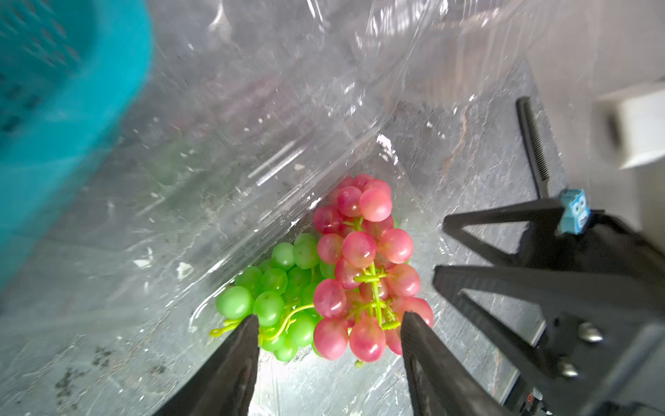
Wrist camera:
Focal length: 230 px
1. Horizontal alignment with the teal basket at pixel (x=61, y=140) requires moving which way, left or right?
My answer: left.
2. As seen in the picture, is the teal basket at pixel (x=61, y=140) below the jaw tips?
No.
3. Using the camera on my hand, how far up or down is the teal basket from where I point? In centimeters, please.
Roughly 7.2 centimetres up.
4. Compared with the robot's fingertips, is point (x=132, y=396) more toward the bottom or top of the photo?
Point (x=132, y=396) is closer to the bottom edge than the robot's fingertips.
